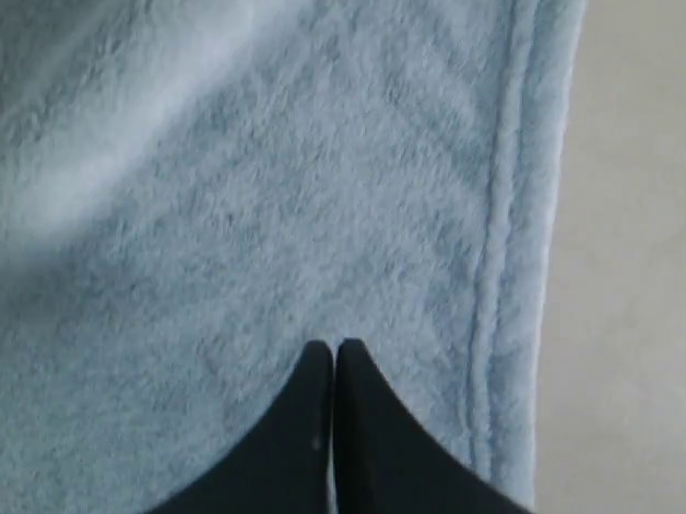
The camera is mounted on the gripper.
[request] Going by depth from the camera, is point 385,402 the nearer one relative to point 444,321? Return JSON.
[reply] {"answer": true}
[request] dist the stitched hem at 488,270 to point 385,402? (in centimeters) Return JSON.
[reply] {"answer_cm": 8}
[request] In this image, is point 439,96 over 40 centimetres away from the camera? Return JSON.
[reply] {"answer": false}
[request] What's the distance between point 402,375 and point 444,321? (in centimeters) Return JSON.
[reply] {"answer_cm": 2}
